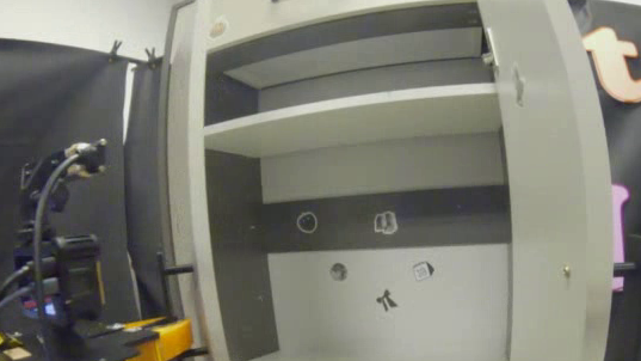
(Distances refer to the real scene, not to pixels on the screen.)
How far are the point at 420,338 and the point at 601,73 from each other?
2.716ft

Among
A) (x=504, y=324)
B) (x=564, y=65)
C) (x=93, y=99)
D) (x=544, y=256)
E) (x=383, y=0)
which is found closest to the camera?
(x=564, y=65)

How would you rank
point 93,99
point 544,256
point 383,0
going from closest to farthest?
1. point 544,256
2. point 383,0
3. point 93,99

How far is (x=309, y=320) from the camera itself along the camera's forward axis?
83.2cm

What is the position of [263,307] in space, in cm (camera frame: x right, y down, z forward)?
(-13.1, 31.4, 82.7)

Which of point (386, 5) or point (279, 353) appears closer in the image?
point (386, 5)

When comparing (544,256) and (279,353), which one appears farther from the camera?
(279,353)

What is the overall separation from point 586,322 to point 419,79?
0.646 meters

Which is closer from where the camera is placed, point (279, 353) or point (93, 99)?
point (279, 353)

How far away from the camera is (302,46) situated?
2.056 ft

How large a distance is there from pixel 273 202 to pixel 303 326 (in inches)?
12.95

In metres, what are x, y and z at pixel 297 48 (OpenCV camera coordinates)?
(-0.040, -0.259, 0.638)

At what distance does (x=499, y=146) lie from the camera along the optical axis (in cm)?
69.8

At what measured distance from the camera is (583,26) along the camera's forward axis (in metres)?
0.763

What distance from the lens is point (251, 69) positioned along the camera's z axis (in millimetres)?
724

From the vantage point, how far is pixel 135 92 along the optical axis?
1.190 metres

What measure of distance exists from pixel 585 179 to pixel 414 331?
694mm

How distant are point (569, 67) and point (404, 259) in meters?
0.659

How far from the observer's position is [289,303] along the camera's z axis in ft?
2.796

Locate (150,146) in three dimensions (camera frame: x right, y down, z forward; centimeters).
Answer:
(-50.2, -14.5, 111.5)

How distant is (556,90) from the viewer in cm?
18.8

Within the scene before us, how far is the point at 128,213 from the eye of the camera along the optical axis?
1.118 meters

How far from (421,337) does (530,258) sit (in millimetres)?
521
